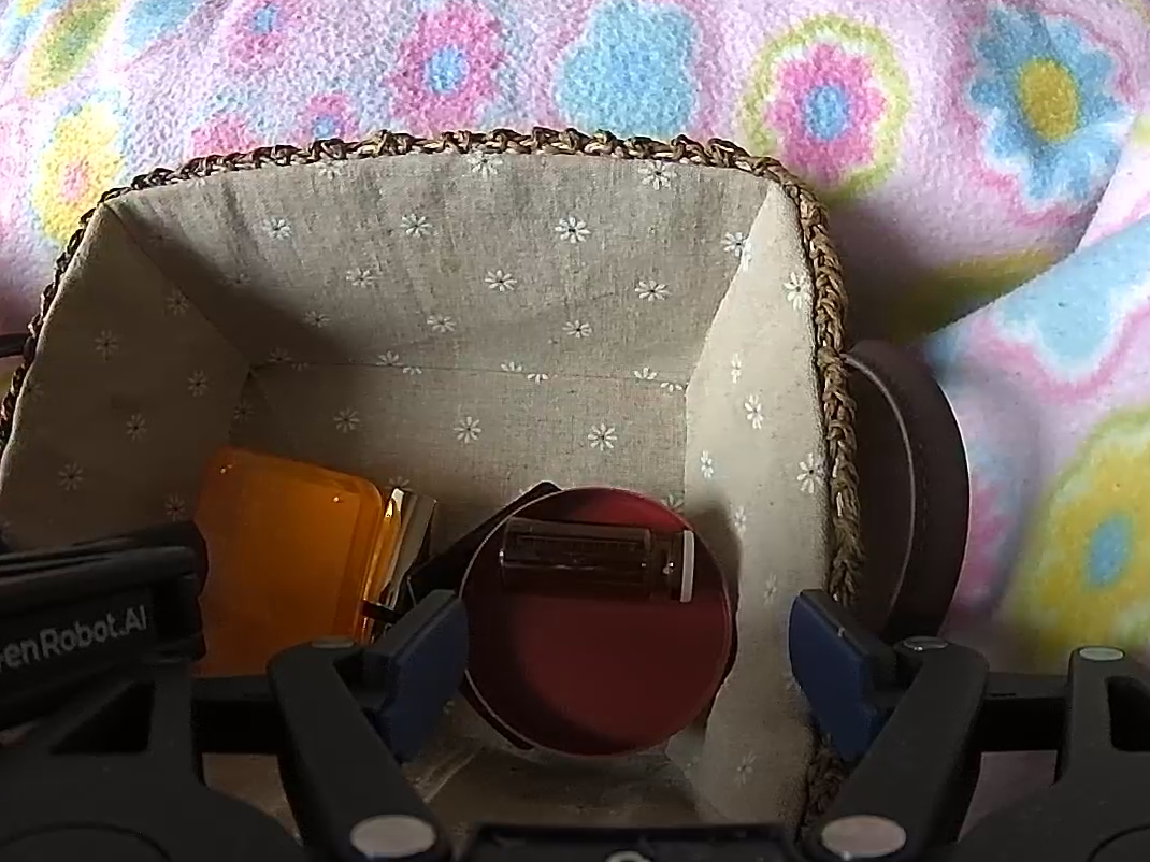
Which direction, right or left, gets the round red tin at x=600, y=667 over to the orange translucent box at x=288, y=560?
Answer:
left
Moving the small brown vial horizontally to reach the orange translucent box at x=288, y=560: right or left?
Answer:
left
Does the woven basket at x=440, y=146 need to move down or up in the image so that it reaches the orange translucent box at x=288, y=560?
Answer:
down
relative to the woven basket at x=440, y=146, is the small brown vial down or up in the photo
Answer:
down
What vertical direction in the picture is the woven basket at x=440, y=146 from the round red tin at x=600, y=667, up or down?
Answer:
up
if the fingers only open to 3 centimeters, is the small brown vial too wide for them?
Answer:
no
